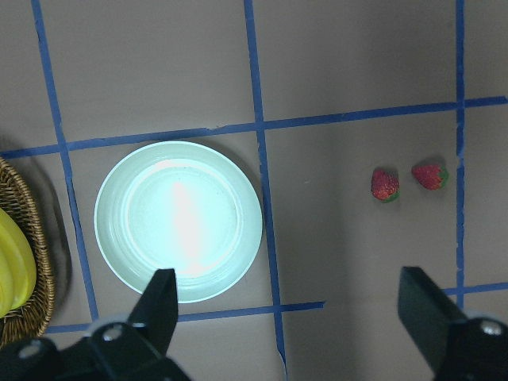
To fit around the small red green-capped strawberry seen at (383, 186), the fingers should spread 3.0 cm.
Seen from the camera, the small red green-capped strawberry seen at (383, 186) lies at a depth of 43.1 cm.
